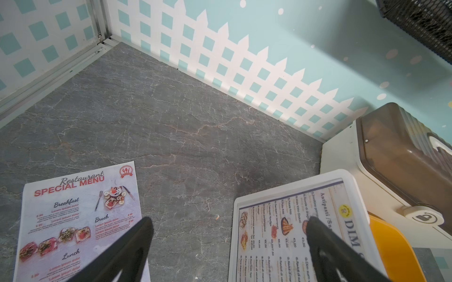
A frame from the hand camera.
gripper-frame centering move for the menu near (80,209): Left 22.5 centimeters, then down 11.5 centimeters
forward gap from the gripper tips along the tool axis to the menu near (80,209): 10.6 centimeters
